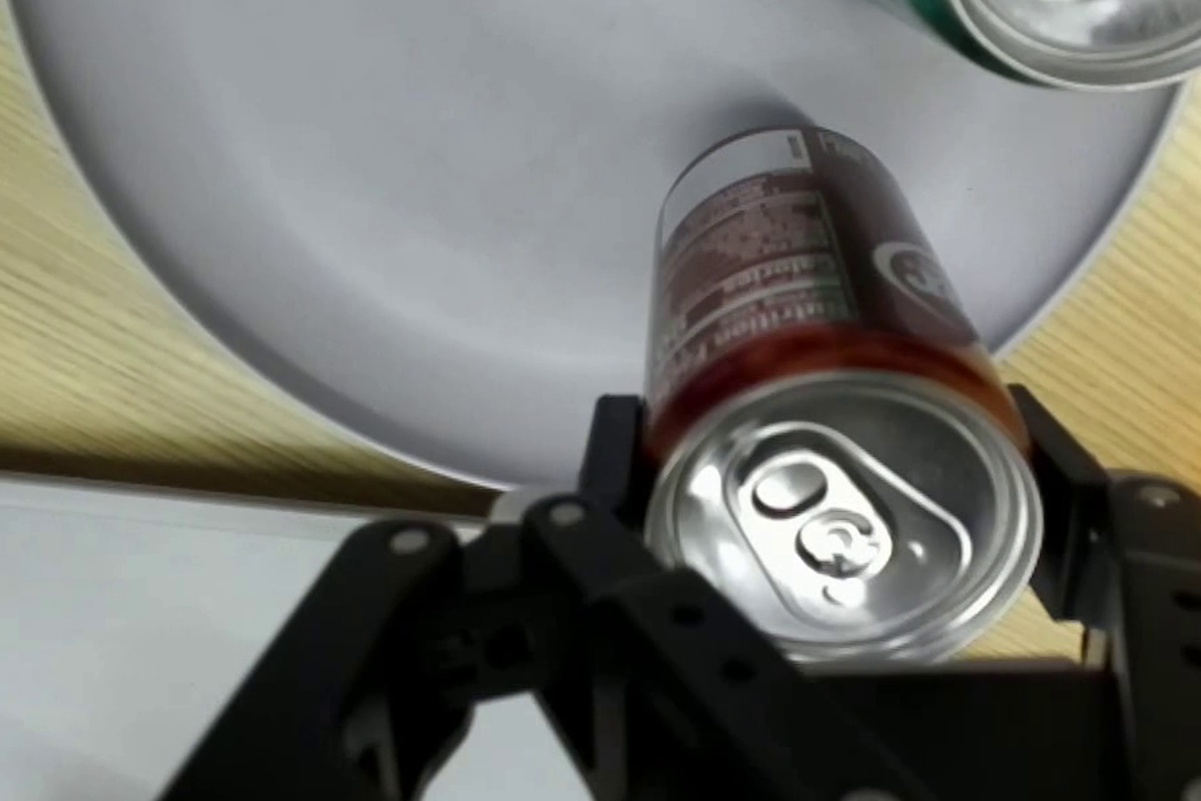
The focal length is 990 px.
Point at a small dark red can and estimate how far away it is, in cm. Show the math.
Location: (829, 389)
Edge pixels: (646, 395), (1009, 395)
Size in the image = 1009 − 646 = 363 px
True size ≈ 5.1 cm
Distance = focal length × true size ÷ size in the image = 990 × 5.1 ÷ 363 = 13.9 cm
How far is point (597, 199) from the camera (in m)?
0.25
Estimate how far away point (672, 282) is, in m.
0.17
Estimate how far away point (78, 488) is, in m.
0.29
